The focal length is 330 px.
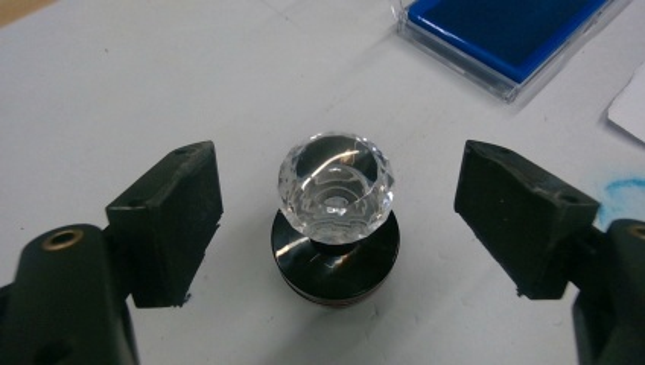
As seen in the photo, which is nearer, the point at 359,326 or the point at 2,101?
the point at 359,326

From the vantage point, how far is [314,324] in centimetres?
14.2

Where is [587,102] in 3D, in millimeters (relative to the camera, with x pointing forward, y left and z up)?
(185, -150, 45)

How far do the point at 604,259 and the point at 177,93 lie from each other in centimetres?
21.9

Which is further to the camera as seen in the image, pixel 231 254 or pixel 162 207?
pixel 231 254

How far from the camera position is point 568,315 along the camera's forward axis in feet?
0.451

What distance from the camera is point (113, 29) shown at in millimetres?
243

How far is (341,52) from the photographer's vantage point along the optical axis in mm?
216

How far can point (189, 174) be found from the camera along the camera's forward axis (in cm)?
8.5

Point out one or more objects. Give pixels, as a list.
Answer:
- faceted clear knob [336, 221]

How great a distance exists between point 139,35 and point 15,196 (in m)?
0.133

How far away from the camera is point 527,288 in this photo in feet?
0.265

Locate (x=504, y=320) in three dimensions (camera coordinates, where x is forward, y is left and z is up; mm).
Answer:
(138, -76, -58)

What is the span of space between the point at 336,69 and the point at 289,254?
129 millimetres

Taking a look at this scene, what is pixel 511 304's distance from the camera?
0.141m

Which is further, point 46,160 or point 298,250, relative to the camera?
point 46,160

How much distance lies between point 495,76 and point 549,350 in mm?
137

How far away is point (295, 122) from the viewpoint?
0.192 metres
